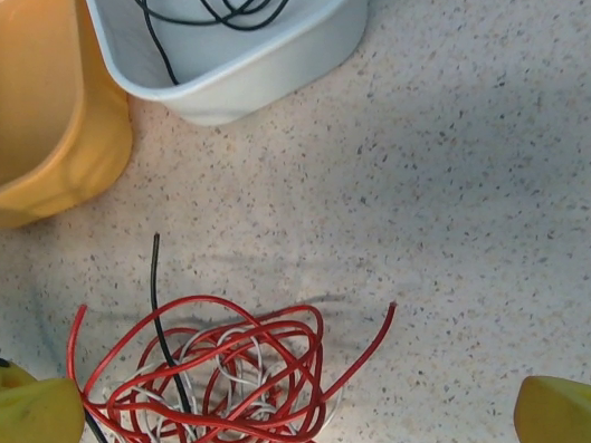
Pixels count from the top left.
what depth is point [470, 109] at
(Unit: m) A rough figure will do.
Somewhere near 0.25 meters.
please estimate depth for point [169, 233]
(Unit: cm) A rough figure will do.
Estimated at 29 centimeters.
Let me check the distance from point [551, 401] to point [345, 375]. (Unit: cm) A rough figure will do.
Estimated: 15 centimeters.
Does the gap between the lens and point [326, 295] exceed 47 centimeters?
No.
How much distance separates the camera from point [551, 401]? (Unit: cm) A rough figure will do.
I'd say 8 centimeters.
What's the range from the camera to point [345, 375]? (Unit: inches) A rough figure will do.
9 inches.
